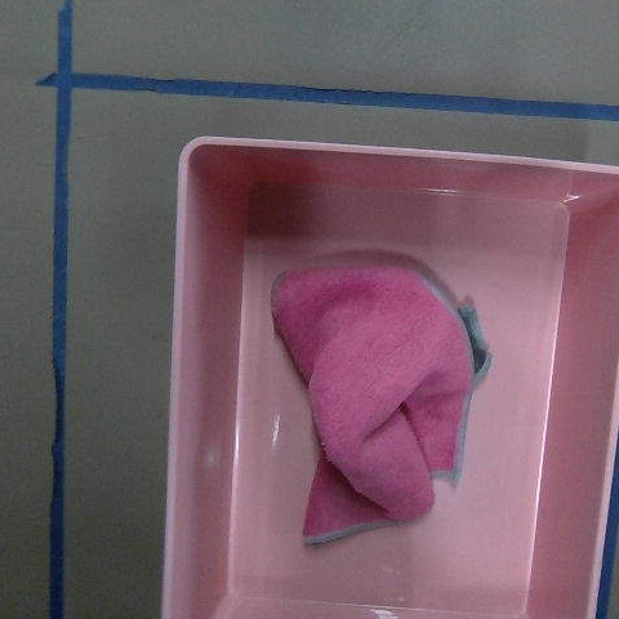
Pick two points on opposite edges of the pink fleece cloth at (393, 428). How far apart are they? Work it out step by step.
Actual size ≈ 17.4 cm
Opposite edges: (370, 266), (406, 519)
Apparent size = √((406 − 370)² + (519 − 266)²) = 256 px
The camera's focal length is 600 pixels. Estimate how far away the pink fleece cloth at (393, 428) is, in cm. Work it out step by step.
Distance from the camera = focal length × actual size ÷ apparent size = 600 × 17.4 ÷ 256 = 40.8 cm
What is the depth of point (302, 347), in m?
0.39
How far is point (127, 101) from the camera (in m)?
0.41
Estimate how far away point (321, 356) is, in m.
0.37
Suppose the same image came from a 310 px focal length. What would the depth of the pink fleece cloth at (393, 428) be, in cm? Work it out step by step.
Distance from the camera = focal length × actual size ÷ apparent size = 310 × 17.4 ÷ 256 = 21.1 cm
